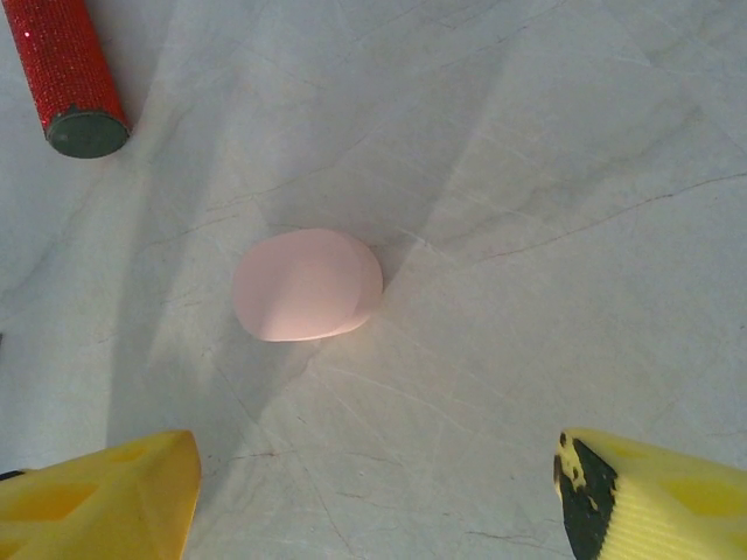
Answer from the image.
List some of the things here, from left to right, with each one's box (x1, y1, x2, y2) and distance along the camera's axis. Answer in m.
- red glitter cylinder: [2, 0, 130, 159], 0.226 m
- pink makeup sponge: [232, 229, 383, 342], 0.168 m

